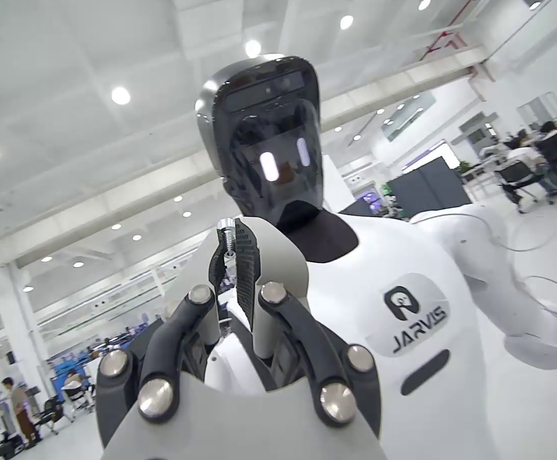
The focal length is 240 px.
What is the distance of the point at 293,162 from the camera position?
0.322m

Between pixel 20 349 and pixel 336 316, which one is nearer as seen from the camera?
pixel 336 316

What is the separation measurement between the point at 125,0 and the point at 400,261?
394.8 cm

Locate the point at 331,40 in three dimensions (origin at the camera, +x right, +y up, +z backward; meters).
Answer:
(0.967, 3.499, -4.495)

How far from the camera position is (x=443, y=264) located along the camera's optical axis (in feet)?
0.958

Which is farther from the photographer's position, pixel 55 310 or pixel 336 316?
pixel 55 310

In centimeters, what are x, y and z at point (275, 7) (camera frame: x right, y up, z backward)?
(-4.6, 330.2, -350.6)

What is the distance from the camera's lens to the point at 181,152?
4.854 m

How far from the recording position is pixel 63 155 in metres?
3.645

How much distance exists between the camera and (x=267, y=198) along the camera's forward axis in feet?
1.078

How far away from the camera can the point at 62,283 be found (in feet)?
17.516

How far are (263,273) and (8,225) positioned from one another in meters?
6.621

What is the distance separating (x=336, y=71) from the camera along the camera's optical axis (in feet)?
17.397

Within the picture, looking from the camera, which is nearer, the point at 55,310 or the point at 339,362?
the point at 339,362

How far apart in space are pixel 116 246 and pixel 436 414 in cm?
711.9

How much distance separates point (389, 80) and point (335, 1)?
296.7cm

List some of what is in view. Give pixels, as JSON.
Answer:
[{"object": "small threaded metal bolt", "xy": [228, 238]}]

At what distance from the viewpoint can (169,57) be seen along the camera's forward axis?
3324mm
